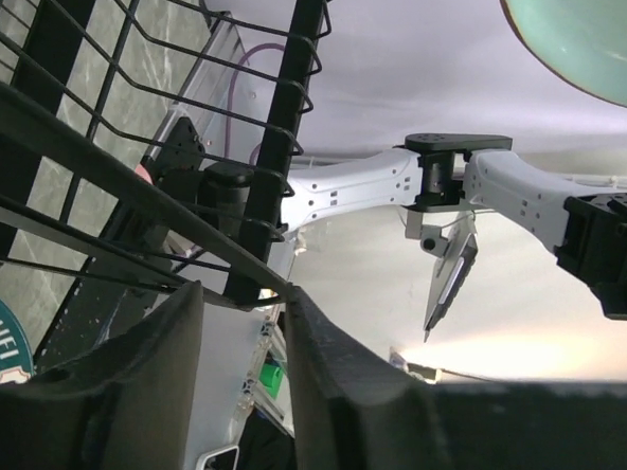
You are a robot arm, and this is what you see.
the spot at pixel 72,303 depth estimate = 41.4 cm
the spot at pixel 151,74 z-depth = 49.3 cm
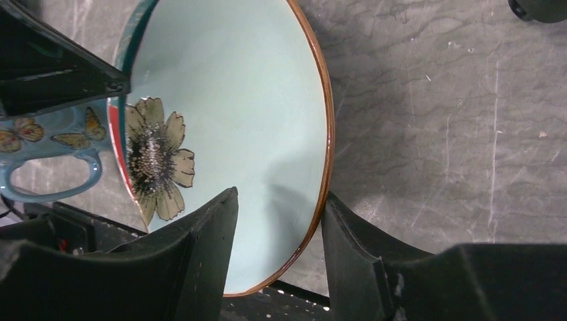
the spot at pixel 116,182 depth estimate = 34.8 cm
the spot at pixel 543,150 z-depth = 14.7 cm
